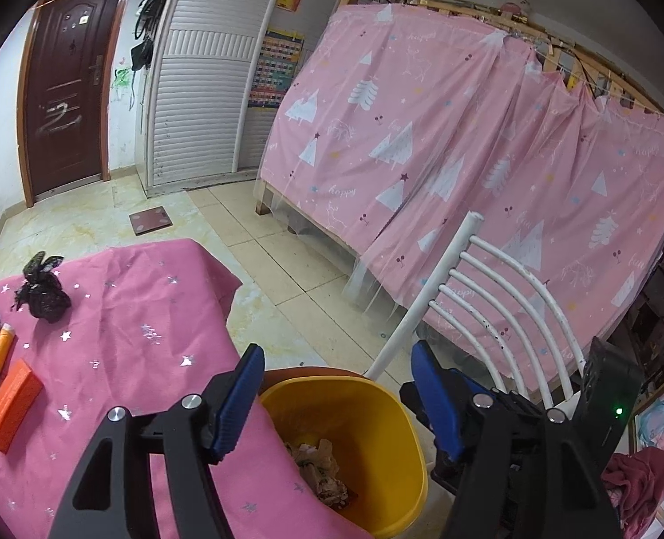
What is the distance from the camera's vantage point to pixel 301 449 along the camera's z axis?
42.8cm

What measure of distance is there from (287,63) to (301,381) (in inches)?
90.90

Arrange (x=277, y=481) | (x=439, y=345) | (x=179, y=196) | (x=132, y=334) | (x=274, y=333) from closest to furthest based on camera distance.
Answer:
(x=277, y=481), (x=132, y=334), (x=274, y=333), (x=439, y=345), (x=179, y=196)

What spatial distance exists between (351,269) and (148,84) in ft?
5.907

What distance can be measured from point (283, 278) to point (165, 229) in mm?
832

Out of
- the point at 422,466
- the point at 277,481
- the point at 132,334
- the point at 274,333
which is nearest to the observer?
the point at 277,481

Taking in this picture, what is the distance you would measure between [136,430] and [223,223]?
1739 mm

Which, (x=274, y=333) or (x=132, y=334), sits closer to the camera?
(x=132, y=334)

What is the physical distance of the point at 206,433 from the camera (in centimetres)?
6.2

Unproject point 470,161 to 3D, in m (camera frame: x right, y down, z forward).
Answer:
(0.544, -0.433, 0.916)

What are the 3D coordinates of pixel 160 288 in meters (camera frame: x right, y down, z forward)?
(-0.170, 0.017, 0.232)

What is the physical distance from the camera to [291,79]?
1863mm

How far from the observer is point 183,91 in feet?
4.342

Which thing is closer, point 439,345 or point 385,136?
point 385,136

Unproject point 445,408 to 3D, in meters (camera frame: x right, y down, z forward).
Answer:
(0.035, 0.043, 0.072)

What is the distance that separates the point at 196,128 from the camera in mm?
1588

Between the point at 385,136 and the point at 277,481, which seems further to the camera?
the point at 385,136

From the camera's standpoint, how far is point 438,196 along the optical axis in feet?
3.387

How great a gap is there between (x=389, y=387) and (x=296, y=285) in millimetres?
684

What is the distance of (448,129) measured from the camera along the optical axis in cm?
95.4

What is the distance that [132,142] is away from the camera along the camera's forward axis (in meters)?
1.698

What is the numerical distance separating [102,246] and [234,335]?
1.038 m

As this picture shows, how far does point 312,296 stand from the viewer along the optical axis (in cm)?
136.4
